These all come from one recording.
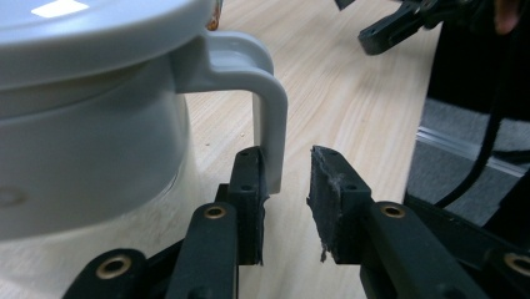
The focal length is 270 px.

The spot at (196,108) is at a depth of 0.193 meters.
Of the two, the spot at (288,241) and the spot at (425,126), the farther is the spot at (425,126).
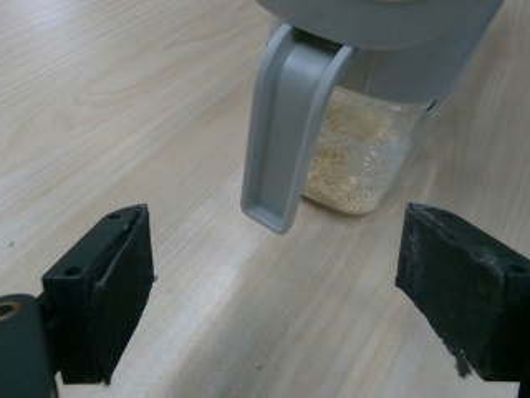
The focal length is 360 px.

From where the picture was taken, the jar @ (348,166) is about 0.154 meters away.
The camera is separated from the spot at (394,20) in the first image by 0.196 meters.
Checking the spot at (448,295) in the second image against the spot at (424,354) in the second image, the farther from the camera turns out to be the spot at (424,354) in the second image.
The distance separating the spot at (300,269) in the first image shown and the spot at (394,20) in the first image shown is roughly 0.183 meters.
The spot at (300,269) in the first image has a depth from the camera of 0.130 meters.
